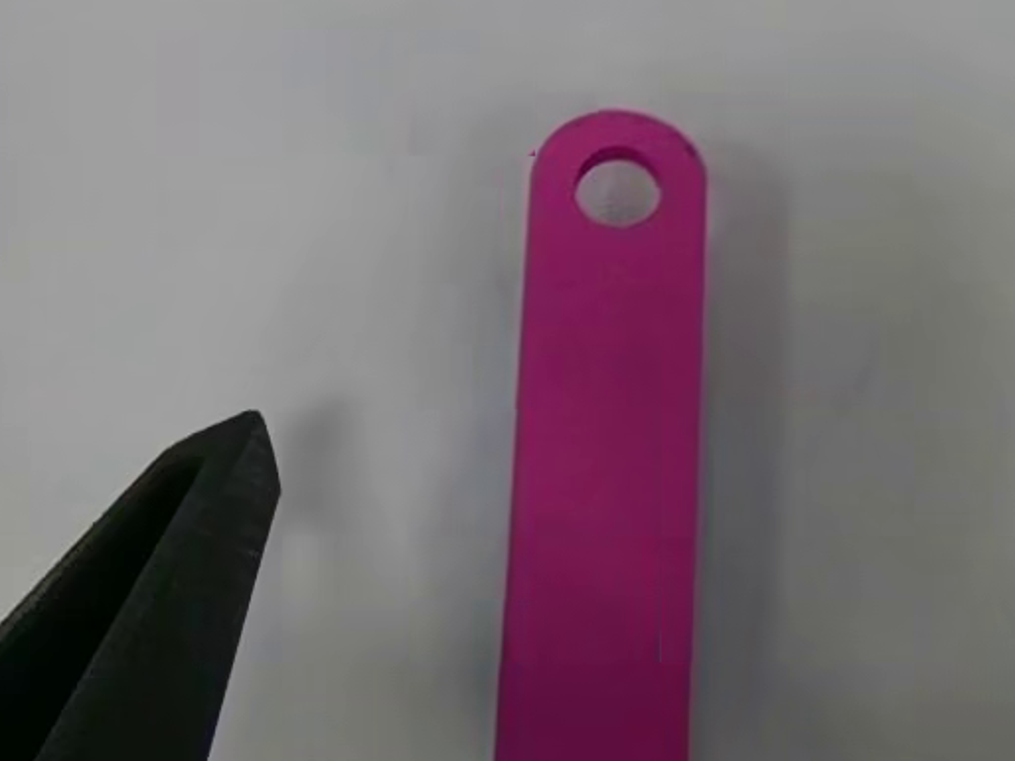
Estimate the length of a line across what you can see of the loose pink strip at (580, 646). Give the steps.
Actual size ≈ 2.0 cm
Endpoints: (500, 644), (691, 651)
Size in the image = √((691 − 500)² + (651 − 644)²) = 191 px
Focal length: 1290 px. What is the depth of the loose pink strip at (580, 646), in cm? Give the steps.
Distance from the camera = focal length × actual size ÷ size in the image = 1290 × 2.0 ÷ 191 = 13.5 cm
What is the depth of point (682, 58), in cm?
16.3
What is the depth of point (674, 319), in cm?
14.2
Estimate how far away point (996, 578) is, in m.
0.15
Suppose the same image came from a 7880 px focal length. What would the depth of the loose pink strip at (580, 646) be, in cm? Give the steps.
Distance from the camera = focal length × actual size ÷ size in the image = 7880 × 2.0 ÷ 191 = 82.5 cm
